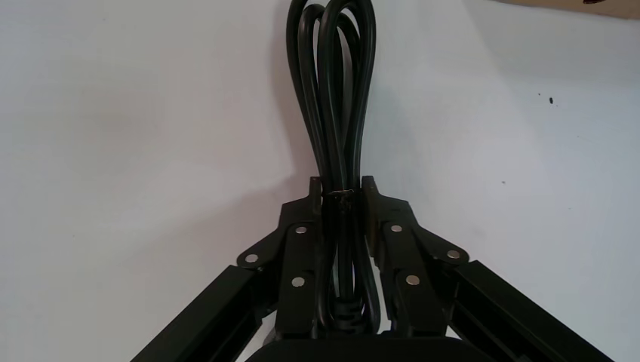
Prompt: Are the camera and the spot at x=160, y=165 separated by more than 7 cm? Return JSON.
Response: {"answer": true}

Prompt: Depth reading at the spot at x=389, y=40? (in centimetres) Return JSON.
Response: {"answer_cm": 17.5}

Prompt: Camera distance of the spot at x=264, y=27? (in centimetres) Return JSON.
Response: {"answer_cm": 16.9}

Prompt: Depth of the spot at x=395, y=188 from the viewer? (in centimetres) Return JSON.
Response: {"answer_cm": 18.4}

